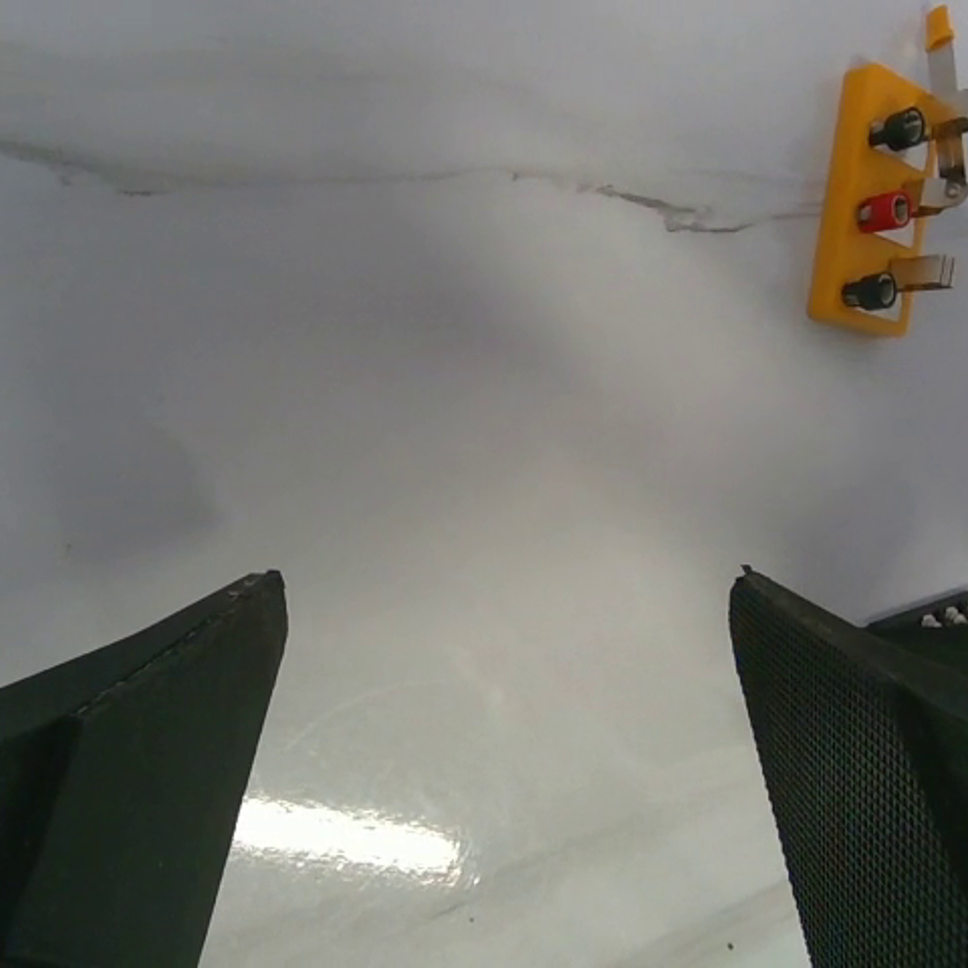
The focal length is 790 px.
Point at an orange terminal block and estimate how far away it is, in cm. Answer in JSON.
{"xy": [866, 277], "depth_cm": 23.3}
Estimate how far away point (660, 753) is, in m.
0.24
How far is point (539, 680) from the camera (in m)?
0.21
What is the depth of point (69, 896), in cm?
8.1
